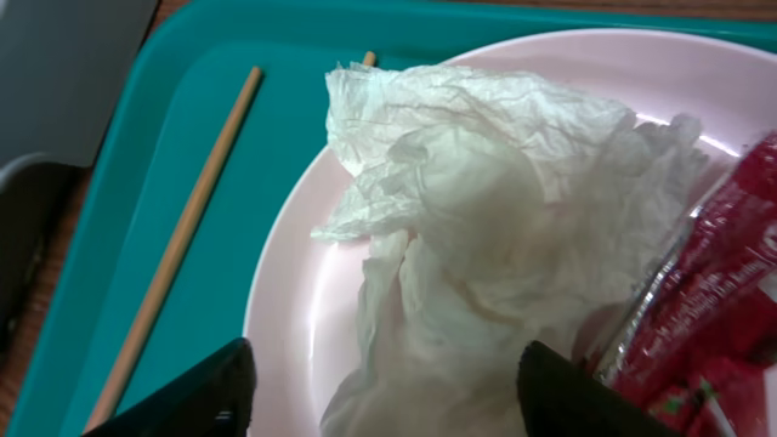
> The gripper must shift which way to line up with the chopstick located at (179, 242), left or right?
Confirmed: left.
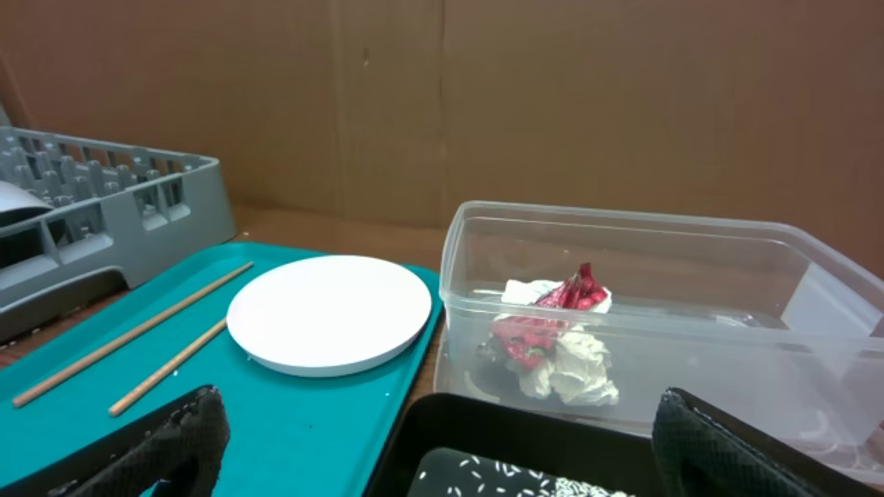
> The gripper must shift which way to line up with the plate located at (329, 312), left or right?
Confirmed: left.
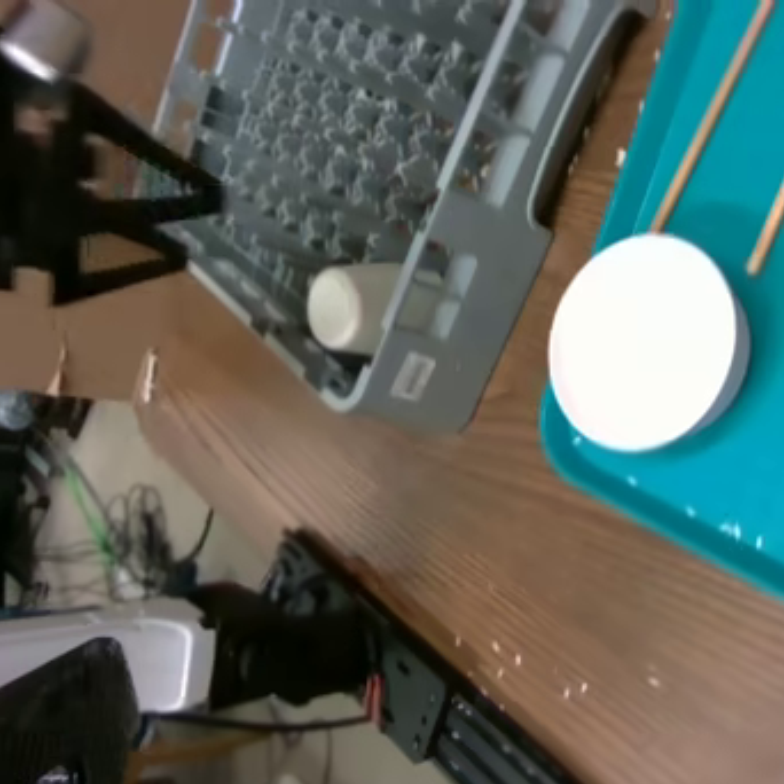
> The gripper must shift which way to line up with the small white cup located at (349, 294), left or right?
Confirmed: left.
